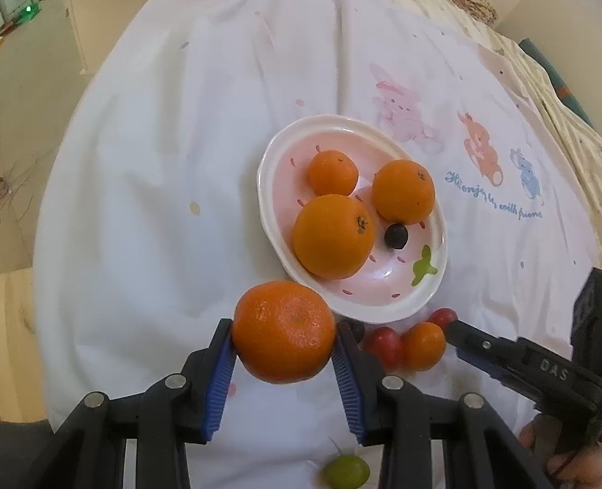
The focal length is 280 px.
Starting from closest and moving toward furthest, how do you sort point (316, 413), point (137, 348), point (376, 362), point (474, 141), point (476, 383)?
point (376, 362), point (137, 348), point (316, 413), point (476, 383), point (474, 141)

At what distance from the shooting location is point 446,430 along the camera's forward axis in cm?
6.2

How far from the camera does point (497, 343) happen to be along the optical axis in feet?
0.492

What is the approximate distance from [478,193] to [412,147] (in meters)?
0.121

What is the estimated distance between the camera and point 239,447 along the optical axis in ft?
0.478

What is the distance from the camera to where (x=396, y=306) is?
0.726 ft

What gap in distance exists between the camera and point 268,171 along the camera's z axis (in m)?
0.213

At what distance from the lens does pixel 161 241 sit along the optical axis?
0.563 feet

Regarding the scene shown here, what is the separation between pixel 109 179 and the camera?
6.59 inches

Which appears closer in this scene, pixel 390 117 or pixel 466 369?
pixel 466 369

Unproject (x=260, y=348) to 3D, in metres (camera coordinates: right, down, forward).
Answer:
(-0.015, 0.038, 0.098)

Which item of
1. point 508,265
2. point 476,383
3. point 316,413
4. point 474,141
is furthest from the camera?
point 474,141

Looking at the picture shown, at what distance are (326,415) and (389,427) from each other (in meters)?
0.140

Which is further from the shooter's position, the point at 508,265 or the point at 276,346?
the point at 508,265

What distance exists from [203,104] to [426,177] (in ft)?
0.688

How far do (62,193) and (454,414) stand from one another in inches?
11.51

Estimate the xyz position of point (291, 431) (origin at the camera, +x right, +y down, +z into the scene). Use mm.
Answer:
(-5, 129, 164)

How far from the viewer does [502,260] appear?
0.311 metres

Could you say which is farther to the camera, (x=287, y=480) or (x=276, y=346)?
(x=287, y=480)

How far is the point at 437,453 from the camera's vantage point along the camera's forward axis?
17.2 cm

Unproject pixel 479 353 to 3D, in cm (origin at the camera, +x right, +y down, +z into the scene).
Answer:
(12.9, 7.5, 16.1)

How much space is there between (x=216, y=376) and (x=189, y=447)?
0.366 feet

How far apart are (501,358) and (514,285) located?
9.15 inches
